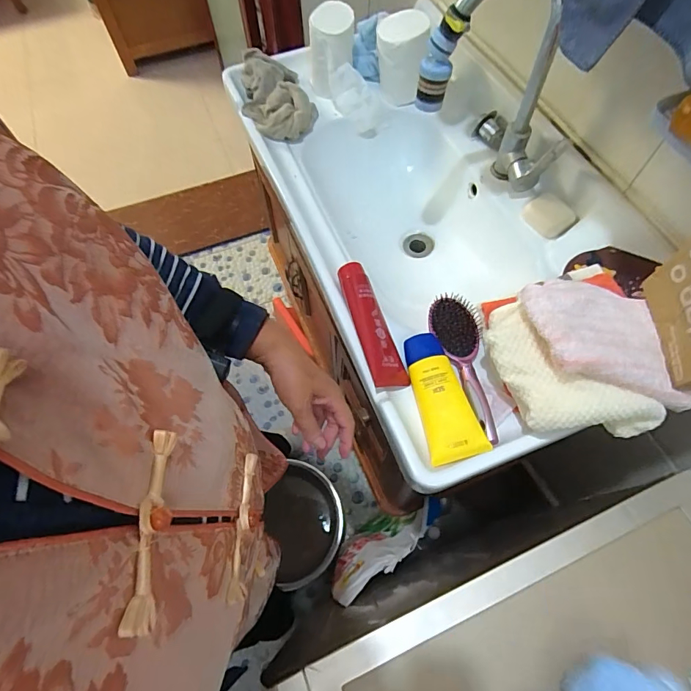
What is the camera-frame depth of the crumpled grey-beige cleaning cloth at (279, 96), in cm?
85.9
